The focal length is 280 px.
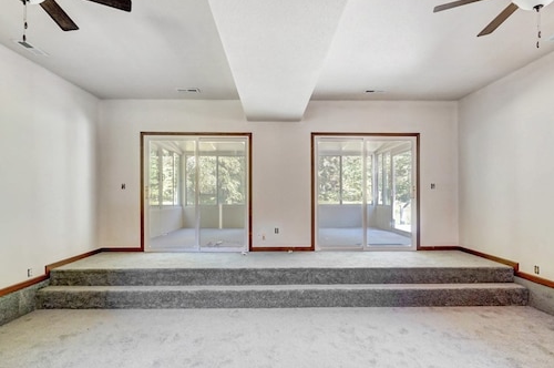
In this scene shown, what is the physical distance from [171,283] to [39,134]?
2.56m

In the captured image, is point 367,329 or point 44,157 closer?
point 367,329

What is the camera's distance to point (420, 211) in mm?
5132

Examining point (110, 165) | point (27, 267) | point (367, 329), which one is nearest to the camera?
point (367, 329)

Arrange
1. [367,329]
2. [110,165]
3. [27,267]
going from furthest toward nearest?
[110,165]
[27,267]
[367,329]

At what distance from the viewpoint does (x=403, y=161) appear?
21.2 ft

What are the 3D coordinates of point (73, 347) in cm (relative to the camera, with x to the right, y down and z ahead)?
(-189, 153, 264)

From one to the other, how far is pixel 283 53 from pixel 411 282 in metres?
3.31

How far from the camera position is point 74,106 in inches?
178

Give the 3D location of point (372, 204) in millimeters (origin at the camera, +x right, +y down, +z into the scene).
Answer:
(3027, 659, 8859)

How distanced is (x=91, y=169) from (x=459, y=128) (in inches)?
255

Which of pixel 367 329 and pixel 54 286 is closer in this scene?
pixel 367 329

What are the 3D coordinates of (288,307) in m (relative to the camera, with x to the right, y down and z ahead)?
(0.15, 1.57, 3.53)

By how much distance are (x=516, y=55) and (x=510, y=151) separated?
1.25 m

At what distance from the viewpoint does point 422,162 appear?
5.18 metres

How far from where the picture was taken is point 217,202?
6.06 metres

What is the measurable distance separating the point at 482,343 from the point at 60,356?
3.87 meters

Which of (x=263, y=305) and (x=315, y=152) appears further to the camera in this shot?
(x=315, y=152)

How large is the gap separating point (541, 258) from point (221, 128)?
16.5ft

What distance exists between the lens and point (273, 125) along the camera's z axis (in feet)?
17.2

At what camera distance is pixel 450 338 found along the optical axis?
2.70 meters

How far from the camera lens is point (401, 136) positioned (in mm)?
5232

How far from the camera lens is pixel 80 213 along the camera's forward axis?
4.56m
